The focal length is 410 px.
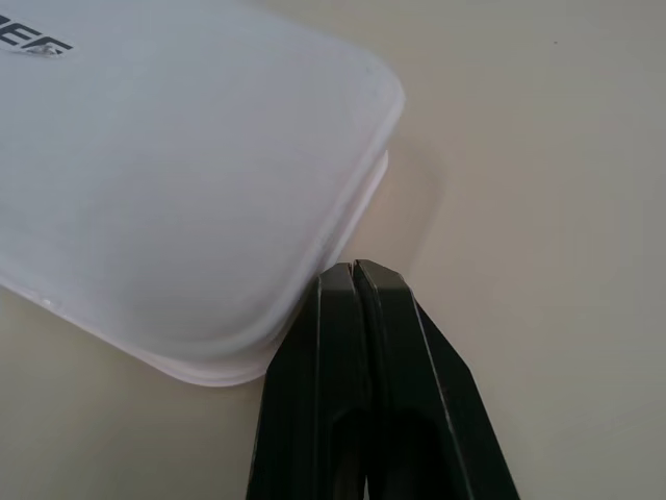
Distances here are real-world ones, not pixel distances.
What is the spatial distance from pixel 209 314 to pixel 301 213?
29mm

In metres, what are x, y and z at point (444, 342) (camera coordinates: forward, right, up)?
(0.065, 0.019, -0.015)

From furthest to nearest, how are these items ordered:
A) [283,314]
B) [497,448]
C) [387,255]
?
[387,255]
[283,314]
[497,448]

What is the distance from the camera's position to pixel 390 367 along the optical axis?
6.0cm

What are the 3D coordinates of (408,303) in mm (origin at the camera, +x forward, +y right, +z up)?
(70, 14, -9)

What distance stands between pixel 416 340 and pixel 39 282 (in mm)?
75

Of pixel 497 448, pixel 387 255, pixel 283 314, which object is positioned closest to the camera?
pixel 497 448

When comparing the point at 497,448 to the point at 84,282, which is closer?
the point at 497,448

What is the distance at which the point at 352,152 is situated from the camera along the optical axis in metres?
0.102

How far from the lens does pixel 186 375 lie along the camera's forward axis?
0.086m

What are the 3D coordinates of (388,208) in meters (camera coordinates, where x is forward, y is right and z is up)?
(0.120, 0.018, 0.012)

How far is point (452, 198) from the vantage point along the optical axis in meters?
0.125

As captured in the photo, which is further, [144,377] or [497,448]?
[144,377]

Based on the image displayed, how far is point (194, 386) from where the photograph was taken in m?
0.088

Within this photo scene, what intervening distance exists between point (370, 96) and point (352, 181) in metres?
0.030

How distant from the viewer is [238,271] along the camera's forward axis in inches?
3.32

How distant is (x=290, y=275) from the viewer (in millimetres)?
83

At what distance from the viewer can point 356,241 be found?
11.3 centimetres

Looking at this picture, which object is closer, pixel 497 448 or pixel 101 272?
pixel 497 448

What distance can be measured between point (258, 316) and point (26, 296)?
49mm

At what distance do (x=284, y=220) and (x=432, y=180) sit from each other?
5.8 cm

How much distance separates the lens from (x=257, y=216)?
0.091m

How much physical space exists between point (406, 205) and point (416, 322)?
6.1cm
